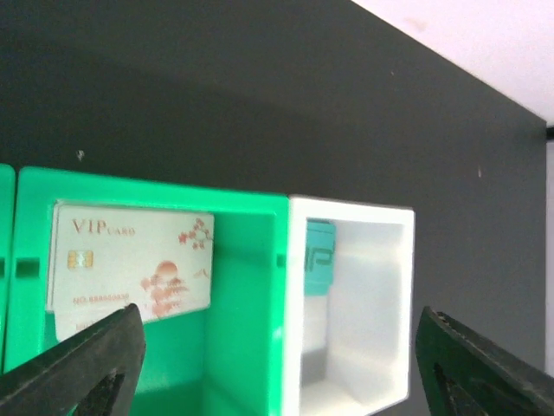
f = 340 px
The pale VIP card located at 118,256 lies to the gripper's left.
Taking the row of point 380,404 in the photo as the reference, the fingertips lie above it.
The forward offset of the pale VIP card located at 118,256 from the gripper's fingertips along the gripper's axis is 85 millimeters.
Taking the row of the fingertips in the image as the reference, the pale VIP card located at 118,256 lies above it.
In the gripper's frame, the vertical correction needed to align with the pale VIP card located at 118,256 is 32 millimeters down.
